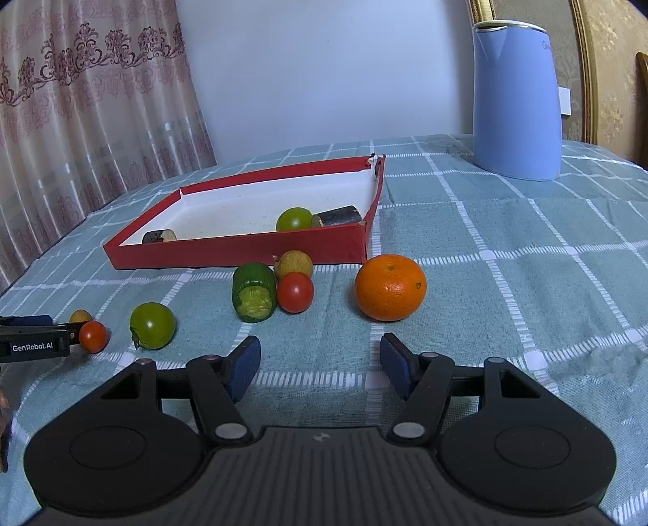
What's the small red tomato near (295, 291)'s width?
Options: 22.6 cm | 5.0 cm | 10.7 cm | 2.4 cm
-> 2.4 cm
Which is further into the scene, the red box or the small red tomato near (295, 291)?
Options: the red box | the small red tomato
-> the red box
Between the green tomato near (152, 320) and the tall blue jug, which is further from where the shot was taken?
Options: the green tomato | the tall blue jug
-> the tall blue jug
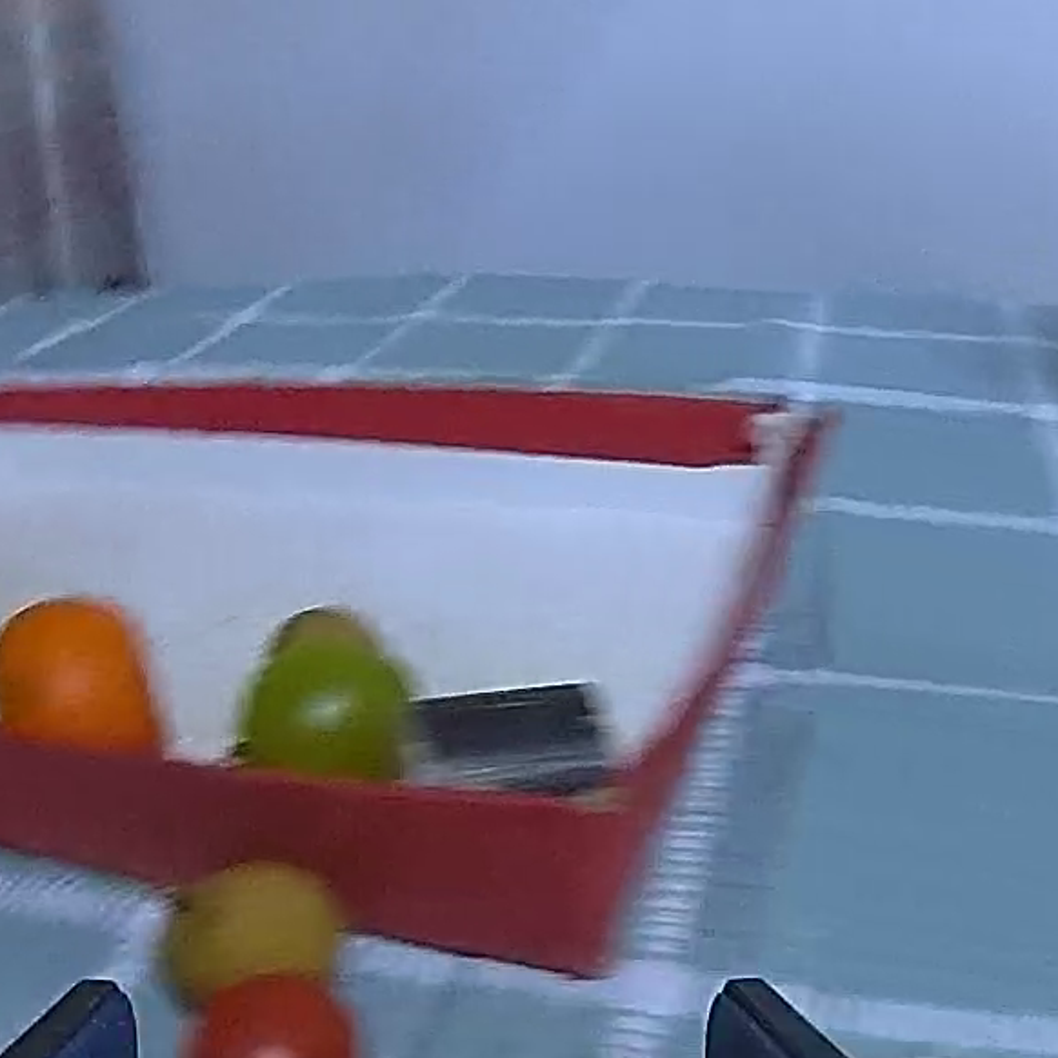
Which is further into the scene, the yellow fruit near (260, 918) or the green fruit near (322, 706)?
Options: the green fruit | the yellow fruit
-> the green fruit
